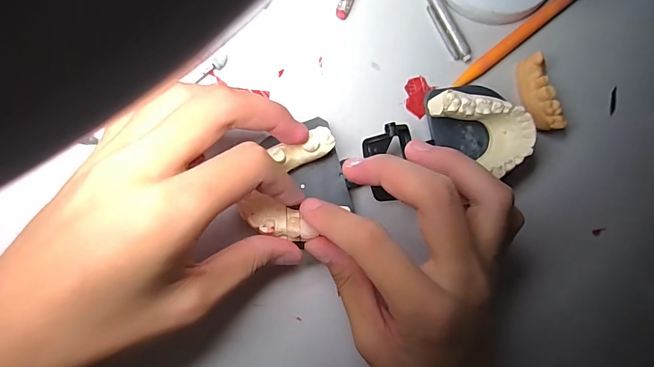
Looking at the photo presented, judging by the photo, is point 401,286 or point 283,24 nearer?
point 401,286

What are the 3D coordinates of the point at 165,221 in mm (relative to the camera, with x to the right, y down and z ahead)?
(-58, 14, 141)

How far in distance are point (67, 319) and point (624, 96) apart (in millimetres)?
349

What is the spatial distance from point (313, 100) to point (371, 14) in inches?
2.66

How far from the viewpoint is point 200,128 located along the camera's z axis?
0.522ft

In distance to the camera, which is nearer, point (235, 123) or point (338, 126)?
point (235, 123)

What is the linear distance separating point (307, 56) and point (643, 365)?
1.002 ft

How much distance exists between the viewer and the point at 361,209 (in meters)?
0.243

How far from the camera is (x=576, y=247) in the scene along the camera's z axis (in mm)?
266

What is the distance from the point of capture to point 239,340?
22.8 cm

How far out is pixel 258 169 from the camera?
0.166 meters

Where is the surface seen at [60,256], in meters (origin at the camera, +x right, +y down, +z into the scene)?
(-0.097, 0.026, 0.141)

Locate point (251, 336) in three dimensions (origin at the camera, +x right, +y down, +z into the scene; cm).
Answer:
(-4.5, 9.1, 22.9)

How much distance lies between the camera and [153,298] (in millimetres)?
152

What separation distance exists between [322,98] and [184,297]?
143 millimetres

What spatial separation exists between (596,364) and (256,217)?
25.1 centimetres

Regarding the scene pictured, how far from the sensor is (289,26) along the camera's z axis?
24.6cm

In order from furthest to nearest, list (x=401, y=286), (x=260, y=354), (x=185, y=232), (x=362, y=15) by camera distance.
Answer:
(x=362, y=15), (x=260, y=354), (x=401, y=286), (x=185, y=232)

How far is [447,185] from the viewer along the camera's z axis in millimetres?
173

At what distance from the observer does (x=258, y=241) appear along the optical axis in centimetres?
19.9

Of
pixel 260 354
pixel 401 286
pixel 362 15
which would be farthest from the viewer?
pixel 362 15

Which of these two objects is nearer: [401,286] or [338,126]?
[401,286]

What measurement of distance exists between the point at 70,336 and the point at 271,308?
0.112 meters
